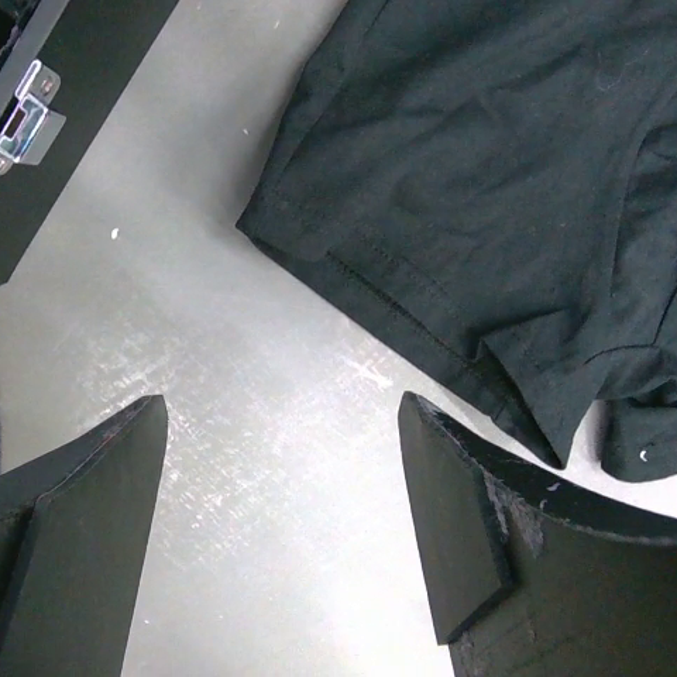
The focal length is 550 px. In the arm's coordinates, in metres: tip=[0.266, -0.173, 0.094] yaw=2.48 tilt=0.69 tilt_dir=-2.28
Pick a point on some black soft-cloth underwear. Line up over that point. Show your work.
Black soft-cloth underwear: pixel (495, 184)
Going straight down, the gripper lands at: (274, 351)
Offset right in the picture ≈ 0.085 m
Offset up in the picture ≈ 0.066 m
Picture right, in the arm's axes = (cos(yaw), sin(yaw)) = (cos(2.48), sin(2.48)) = (-0.789, 0.614)
Picture up, in the arm's axes = (-sin(yaw), cos(yaw)) = (-0.614, -0.789)
Move = offset right · picture right + offset up · picture up = 0.085 · (-0.789, 0.614) + 0.066 · (-0.614, -0.789) = (-0.108, 0.000) m
Target = tip + move = (0.266, -0.173) + (-0.108, 0.000) = (0.158, -0.173) m
Distance to move = √((-0.108)² + 0.000²) = 0.108 m
Already lined up (within 0.02 m)? 0.108 ≥ 0.02, so no
